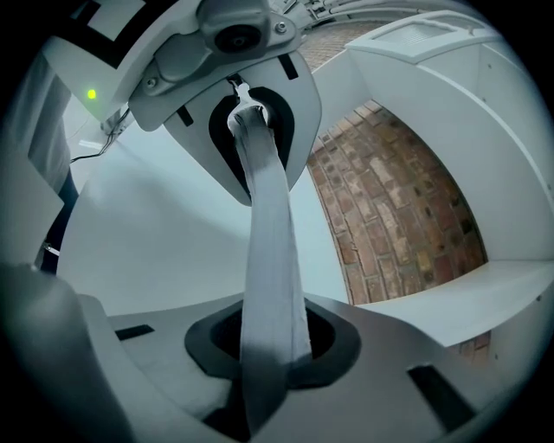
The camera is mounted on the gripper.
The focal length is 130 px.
From the viewpoint of this photo, point <159, 197> is 17.2 centimetres away.
From the viewpoint of this photo, point <295, 126> is 7.4 centimetres away.
From the viewpoint of this photo, point <292, 113> is 6.7 centimetres away.
